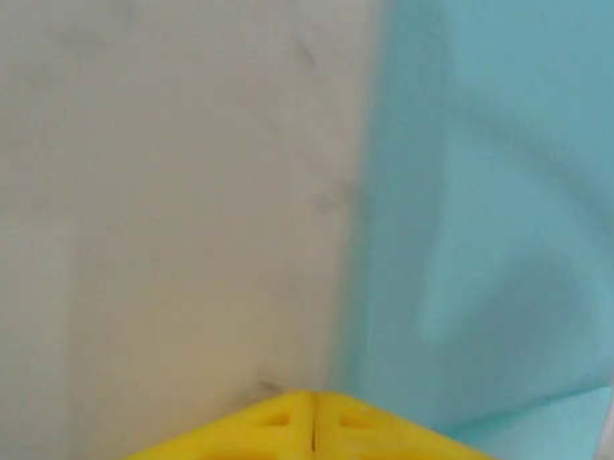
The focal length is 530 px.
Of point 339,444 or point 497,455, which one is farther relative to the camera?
point 497,455

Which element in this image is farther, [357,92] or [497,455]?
[497,455]

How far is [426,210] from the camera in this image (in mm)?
99

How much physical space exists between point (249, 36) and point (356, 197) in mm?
31

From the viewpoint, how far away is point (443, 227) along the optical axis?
0.102 m

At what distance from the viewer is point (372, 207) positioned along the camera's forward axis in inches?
3.62

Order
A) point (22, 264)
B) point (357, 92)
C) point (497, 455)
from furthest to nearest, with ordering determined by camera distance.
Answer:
point (497, 455), point (357, 92), point (22, 264)

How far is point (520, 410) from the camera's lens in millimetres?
128

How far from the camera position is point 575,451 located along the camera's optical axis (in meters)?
0.148

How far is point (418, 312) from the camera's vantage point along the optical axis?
4.05 inches

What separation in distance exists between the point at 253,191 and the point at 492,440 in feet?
0.293

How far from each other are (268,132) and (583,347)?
0.110 meters

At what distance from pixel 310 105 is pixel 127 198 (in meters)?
0.031

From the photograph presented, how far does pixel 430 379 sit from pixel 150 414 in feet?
0.192

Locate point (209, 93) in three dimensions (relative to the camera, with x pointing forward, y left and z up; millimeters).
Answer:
(73, 13, 19)

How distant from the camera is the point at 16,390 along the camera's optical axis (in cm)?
6.7

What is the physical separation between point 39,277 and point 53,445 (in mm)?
24

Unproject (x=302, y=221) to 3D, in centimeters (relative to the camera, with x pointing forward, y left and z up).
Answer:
(8.5, 0.1, 0.1)

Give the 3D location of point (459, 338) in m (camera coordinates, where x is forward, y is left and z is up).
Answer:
(0.111, -0.033, -0.023)

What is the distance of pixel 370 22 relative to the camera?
85 mm

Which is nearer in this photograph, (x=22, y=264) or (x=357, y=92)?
(x=22, y=264)

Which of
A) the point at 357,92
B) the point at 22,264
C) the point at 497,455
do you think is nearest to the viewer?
the point at 22,264

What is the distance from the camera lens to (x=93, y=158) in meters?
0.067
